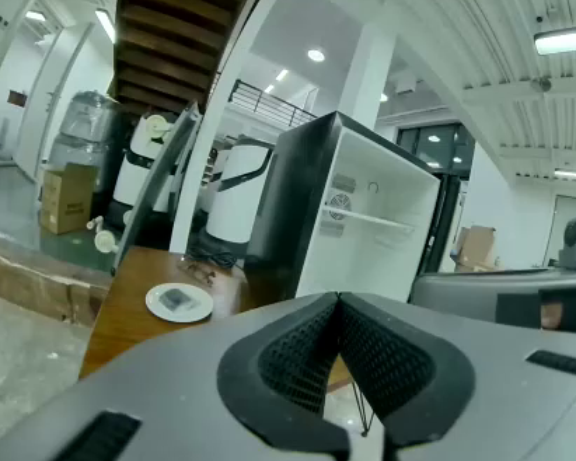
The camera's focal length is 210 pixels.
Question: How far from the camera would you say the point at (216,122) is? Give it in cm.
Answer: around 131.4 cm

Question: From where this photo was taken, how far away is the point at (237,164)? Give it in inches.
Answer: around 68.1 in

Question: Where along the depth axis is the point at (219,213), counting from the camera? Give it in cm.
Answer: around 178.4 cm

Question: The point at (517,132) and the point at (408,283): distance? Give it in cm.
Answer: around 425.3 cm

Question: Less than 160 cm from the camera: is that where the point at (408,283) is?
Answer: yes

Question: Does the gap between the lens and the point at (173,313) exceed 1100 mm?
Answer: no

